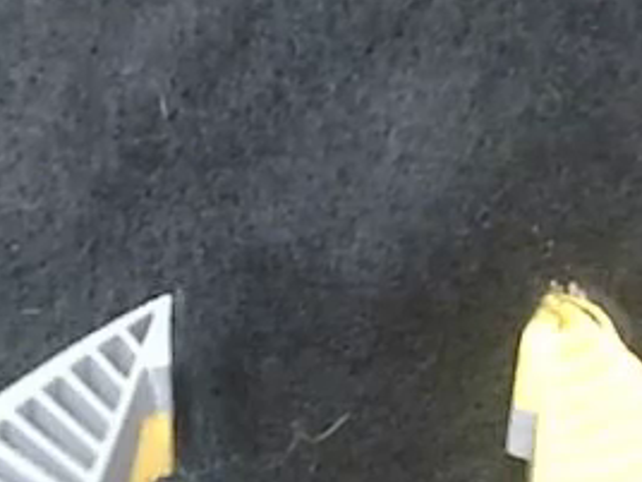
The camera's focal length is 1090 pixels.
How far does pixel (190,1) lie from the point of view of this shot, in cm?
12.6 cm

Tell me the distance between the camera and pixel (274,236). Measure in cm.
13.2 cm

How far do you reckon pixel (190,1) is from pixel (262,368), in cm?
4.5 cm

